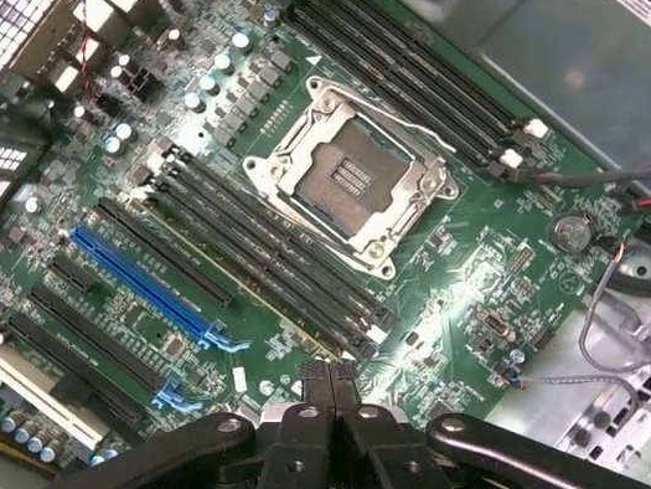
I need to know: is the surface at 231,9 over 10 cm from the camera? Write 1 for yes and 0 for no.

1

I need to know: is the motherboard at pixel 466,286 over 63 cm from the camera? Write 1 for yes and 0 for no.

0

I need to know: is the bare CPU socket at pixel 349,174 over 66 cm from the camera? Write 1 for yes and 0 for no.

0

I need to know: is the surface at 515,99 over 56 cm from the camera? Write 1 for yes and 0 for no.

0

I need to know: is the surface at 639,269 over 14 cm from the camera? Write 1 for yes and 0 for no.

1

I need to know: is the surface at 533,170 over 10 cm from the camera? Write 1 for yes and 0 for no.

1

